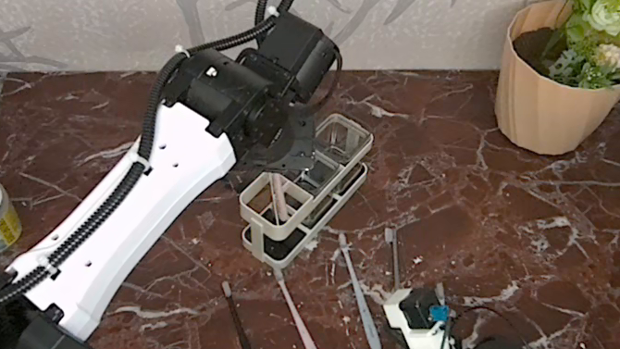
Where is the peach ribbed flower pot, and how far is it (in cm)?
(536, 108), 102.2 cm
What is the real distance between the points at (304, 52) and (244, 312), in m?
0.476
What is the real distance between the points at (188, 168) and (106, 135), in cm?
69.1
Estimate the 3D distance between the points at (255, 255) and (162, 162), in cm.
51.0
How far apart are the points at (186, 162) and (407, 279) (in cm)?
56.4
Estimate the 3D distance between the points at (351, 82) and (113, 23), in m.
0.434
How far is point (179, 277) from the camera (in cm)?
97.9
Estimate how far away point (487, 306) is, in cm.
95.4
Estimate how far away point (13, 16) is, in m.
1.173
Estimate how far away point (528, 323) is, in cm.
93.6
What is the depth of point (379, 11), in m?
1.175
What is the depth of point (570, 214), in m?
1.051
